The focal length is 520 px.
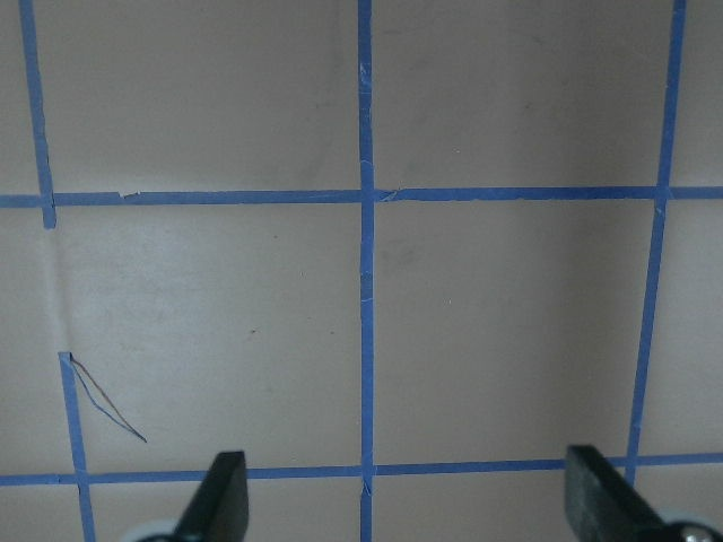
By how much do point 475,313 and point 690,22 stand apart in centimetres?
27.9

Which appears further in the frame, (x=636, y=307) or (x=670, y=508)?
(x=670, y=508)

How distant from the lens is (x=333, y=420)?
45.2 centimetres

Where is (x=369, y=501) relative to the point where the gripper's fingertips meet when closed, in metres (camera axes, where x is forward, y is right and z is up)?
(0.310, -0.009, -0.151)

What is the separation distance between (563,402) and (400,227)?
213mm

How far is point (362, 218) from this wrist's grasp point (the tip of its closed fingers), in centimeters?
27.6

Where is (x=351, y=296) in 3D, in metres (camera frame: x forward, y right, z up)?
(0.430, -0.013, -0.024)

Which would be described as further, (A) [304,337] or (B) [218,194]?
(A) [304,337]

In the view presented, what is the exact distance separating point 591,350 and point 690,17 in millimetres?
274

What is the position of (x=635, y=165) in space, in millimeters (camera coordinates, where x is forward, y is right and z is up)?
(418, 214, 82)

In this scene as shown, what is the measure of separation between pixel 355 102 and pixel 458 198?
0.359 feet

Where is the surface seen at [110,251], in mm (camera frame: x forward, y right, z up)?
(412, -204, 13)

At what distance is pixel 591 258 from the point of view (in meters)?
0.432

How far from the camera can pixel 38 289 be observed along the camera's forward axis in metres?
0.415

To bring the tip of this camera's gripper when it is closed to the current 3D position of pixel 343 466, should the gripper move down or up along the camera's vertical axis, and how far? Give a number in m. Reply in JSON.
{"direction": "down", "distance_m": 0.117}

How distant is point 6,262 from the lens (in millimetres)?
410

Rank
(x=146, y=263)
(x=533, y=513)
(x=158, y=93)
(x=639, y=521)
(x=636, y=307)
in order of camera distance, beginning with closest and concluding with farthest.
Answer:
(x=639, y=521) < (x=158, y=93) < (x=146, y=263) < (x=636, y=307) < (x=533, y=513)

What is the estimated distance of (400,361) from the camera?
1.456 ft

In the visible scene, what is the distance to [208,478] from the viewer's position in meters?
0.129

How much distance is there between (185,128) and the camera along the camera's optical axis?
0.396 metres

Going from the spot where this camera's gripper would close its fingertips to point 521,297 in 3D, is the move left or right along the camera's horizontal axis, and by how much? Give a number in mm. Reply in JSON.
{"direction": "right", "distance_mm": 117}

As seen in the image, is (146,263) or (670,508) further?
(670,508)

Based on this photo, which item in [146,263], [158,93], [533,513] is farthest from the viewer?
[533,513]

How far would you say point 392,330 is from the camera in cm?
43.8

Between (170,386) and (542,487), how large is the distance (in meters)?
0.343

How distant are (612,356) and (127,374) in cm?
41.3

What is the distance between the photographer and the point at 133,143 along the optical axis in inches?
15.60
